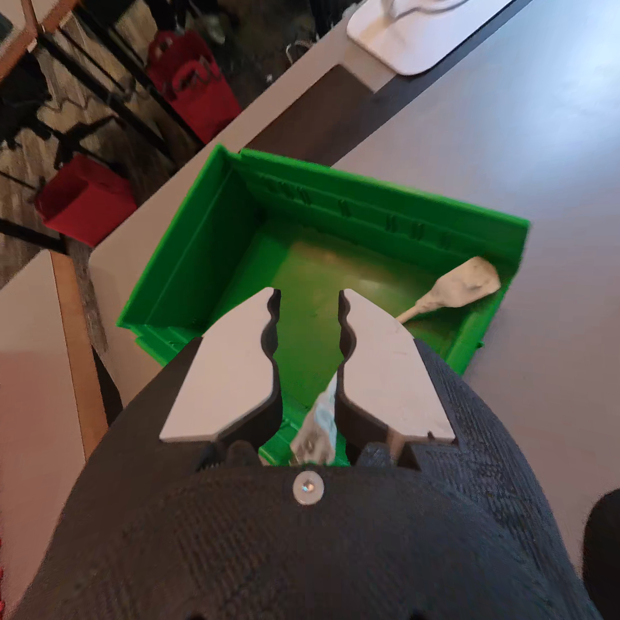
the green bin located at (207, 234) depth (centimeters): 29.6
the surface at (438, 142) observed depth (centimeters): 29.1
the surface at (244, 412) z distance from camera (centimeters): 6.8
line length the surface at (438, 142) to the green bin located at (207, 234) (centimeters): 28.0
